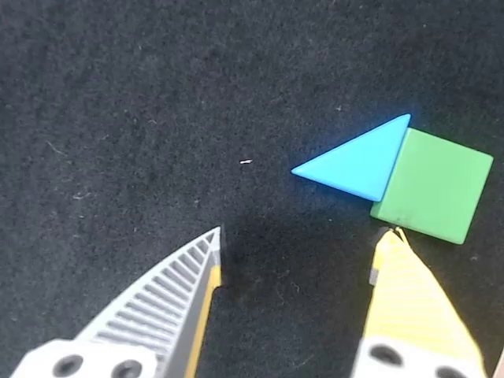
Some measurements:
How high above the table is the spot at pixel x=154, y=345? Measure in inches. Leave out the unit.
2.2
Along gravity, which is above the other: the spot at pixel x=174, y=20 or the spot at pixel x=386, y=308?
spot at pixel x=386, y=308
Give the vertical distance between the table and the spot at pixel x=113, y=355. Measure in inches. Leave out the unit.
2.5
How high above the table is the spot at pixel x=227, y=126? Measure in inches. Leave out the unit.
0.0
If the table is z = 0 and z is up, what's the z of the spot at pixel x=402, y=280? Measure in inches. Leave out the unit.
1.5
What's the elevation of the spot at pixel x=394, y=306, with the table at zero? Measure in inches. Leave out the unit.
1.9
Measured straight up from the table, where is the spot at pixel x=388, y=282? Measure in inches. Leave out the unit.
1.5
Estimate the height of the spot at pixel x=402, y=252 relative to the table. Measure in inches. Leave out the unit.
1.0
